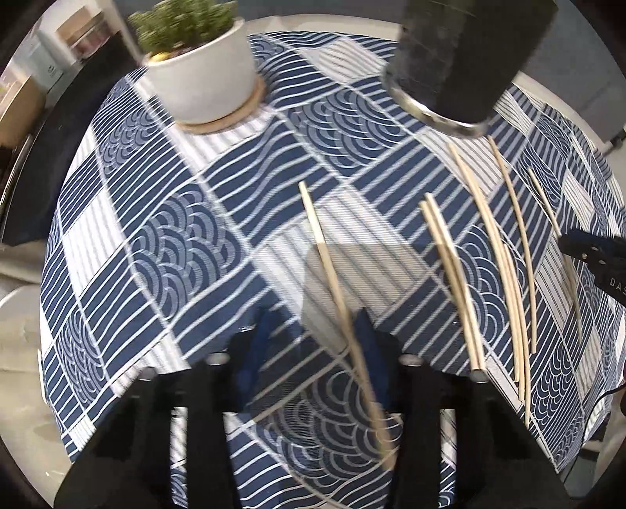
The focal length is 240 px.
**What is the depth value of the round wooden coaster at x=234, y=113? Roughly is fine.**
It's about 14 cm away.

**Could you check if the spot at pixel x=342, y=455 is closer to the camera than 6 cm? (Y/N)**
N

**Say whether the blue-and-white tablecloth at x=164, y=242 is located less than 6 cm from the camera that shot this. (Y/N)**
N

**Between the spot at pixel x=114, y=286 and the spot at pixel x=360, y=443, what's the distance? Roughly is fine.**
Somewhere around 18 cm.

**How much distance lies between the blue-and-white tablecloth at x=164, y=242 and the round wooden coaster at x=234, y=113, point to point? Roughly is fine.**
Around 10 cm.

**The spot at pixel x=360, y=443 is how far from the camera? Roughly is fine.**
It's roughly 10 cm from the lens.

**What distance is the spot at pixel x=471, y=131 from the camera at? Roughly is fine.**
It's roughly 13 cm from the lens.

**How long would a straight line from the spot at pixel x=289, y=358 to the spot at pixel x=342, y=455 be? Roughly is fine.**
Best guess: 7 cm.

